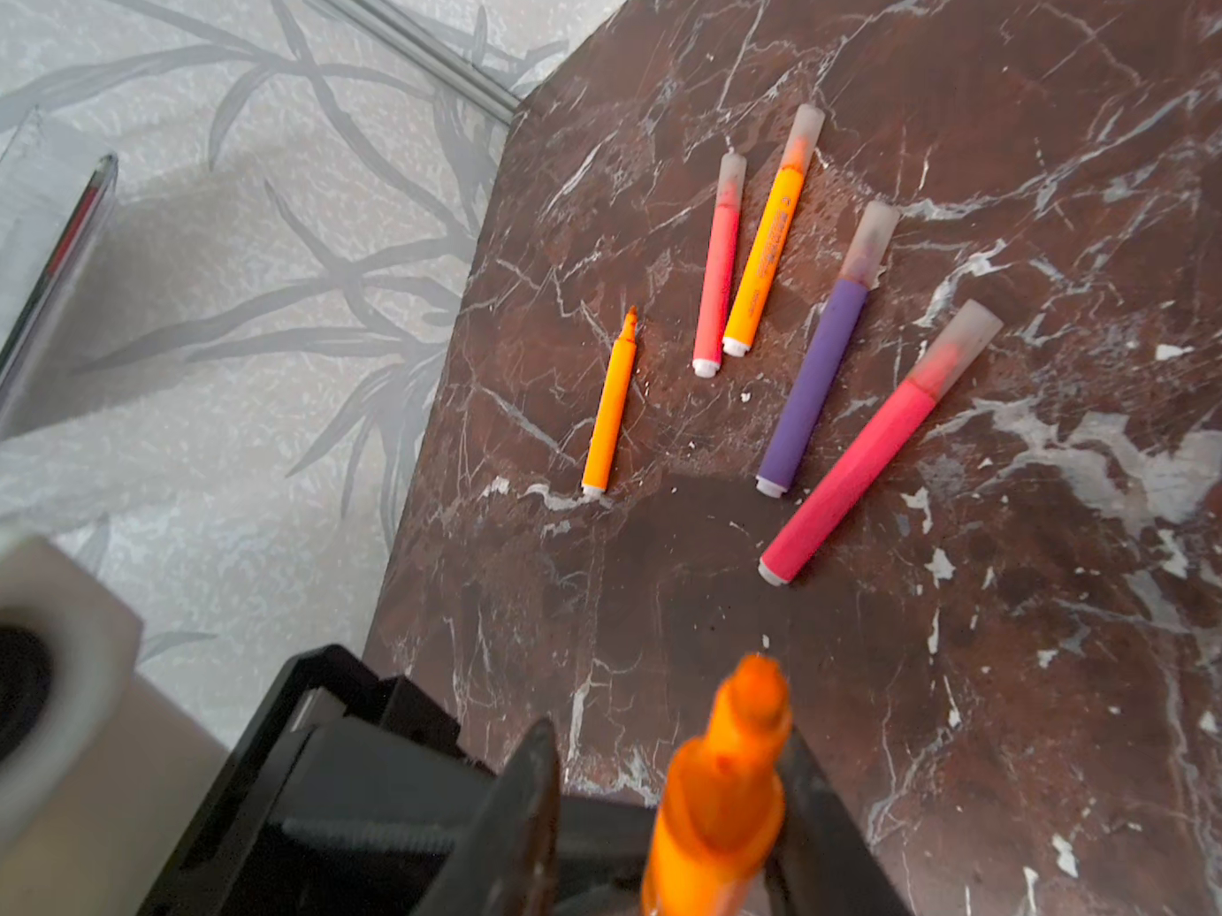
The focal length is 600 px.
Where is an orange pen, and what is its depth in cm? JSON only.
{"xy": [716, 788], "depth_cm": 6.8}
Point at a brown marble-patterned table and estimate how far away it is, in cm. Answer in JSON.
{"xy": [1112, 101], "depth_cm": 21.9}
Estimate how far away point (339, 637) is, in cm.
67.7
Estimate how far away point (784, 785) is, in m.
0.08
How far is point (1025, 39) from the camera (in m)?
0.25
